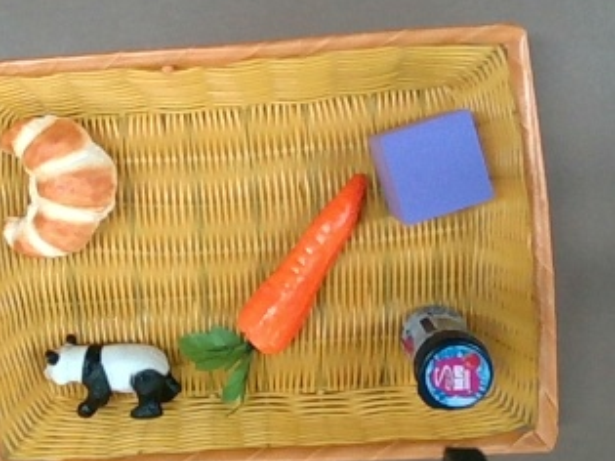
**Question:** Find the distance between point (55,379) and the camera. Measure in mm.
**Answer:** 536 mm.

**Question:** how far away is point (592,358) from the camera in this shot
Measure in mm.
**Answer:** I'd estimate 581 mm.

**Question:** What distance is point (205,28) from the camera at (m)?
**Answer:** 0.538 m, roughly.

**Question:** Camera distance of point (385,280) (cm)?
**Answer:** 55.9 cm from the camera.

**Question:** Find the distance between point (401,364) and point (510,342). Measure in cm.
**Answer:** About 8.1 cm, straight-line.

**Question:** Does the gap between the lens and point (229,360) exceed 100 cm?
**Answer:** No.

